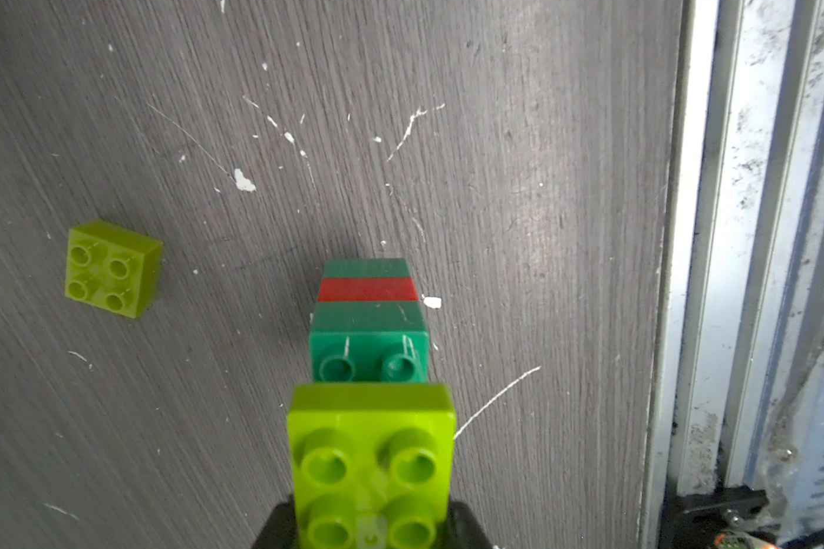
Question: How much up or down, in gripper terms, separates the jaws' aim from the long lime brick at (372, 453)? I need it in centimetres. Format: JSON Use signs: + is down.
Answer: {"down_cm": -3.2}

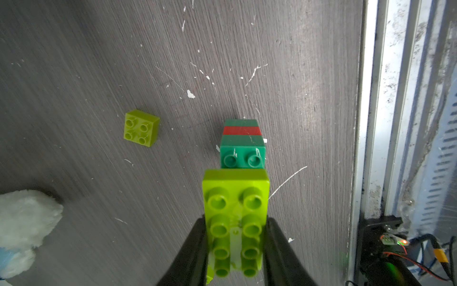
Question: How much up or down, in gripper terms, separates the jaws' aim from the lime brick at (235, 198)? I need it in centimetres. Format: JSON Positive means down.
Answer: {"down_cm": -3.5}

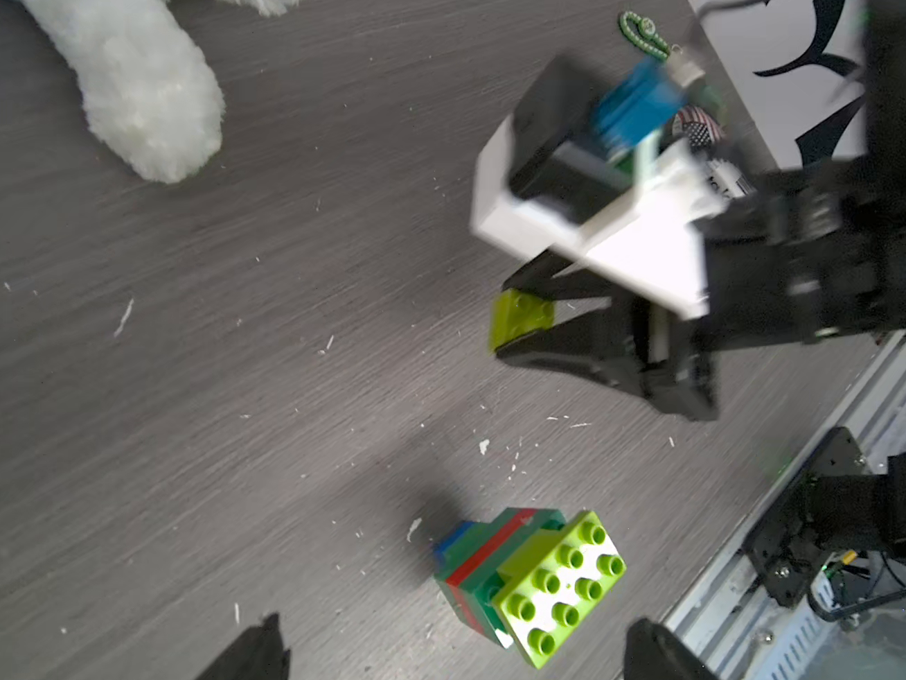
Question: How much up or down, in gripper terms, separates the jaws' aim from the blue plug at (633, 98)? I need it in centimetres. Format: JSON Positive means down.
Answer: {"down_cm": -9.7}

